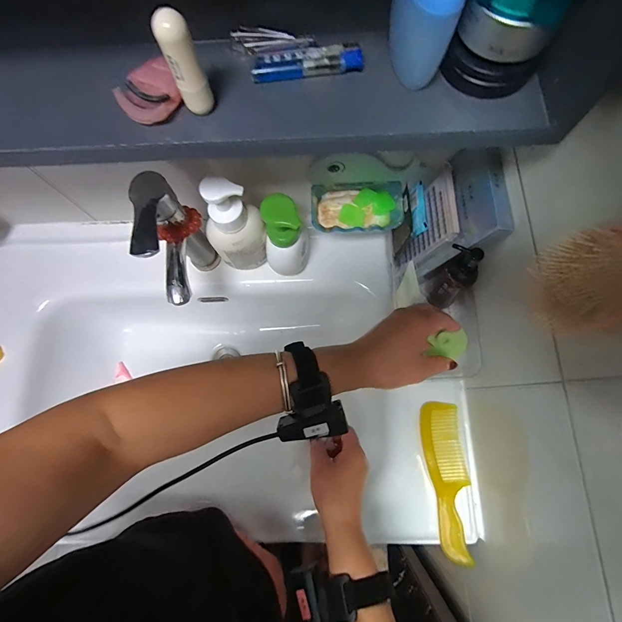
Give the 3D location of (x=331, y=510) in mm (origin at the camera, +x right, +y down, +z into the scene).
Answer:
(22, 214, 360)

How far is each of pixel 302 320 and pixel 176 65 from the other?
519mm

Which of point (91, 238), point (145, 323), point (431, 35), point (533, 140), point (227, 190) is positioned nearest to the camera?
point (431, 35)

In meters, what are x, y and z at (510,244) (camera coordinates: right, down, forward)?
(0.225, -0.075, 0.380)

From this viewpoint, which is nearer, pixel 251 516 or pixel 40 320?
pixel 251 516

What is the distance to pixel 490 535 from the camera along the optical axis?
488 mm

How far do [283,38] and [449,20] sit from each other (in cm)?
12.2

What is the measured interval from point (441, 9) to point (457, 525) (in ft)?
1.814

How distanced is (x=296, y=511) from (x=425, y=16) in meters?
0.554

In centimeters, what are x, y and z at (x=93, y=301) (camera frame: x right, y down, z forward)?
(-40.3, -1.7, 62.1)

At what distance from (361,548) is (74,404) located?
30.0 centimetres

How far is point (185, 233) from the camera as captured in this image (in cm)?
45.6

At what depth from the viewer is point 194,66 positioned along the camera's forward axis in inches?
8.87

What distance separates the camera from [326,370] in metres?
0.309

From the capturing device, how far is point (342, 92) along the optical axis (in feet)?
0.907

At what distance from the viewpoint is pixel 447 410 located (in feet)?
1.642

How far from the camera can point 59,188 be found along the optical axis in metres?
0.508

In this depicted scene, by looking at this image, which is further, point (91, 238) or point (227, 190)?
point (91, 238)

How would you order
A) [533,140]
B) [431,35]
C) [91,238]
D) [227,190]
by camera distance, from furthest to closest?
[91,238] → [227,190] → [533,140] → [431,35]

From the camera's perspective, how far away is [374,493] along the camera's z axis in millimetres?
504

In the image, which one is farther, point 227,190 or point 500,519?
point 500,519

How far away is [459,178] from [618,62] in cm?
22.5

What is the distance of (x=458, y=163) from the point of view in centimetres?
43.6
